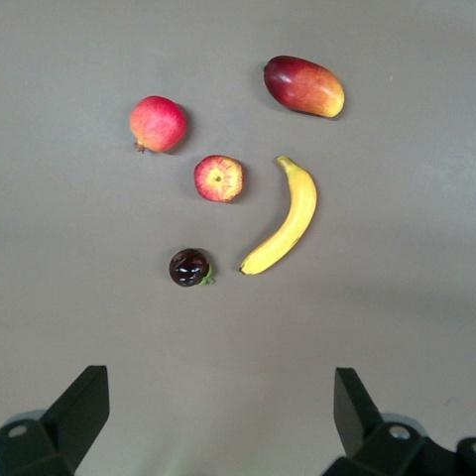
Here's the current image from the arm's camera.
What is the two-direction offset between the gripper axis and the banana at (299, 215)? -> Right by 9.1 centimetres, up by 6.6 centimetres.
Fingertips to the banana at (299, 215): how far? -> 42.8 centimetres.
